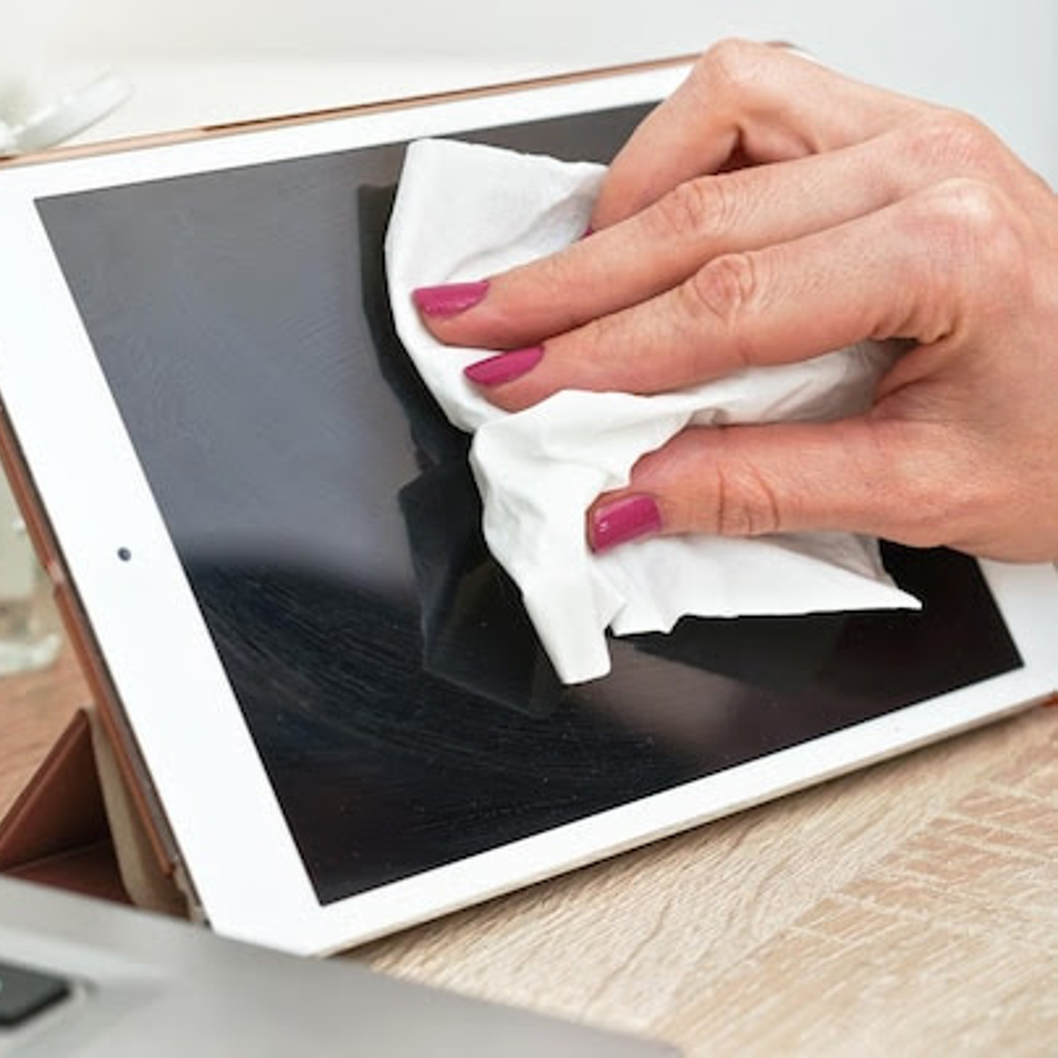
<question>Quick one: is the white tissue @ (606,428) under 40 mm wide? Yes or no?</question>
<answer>no</answer>
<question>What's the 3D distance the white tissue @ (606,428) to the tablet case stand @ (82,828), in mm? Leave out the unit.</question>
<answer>102</answer>
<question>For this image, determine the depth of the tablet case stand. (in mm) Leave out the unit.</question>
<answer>560</answer>
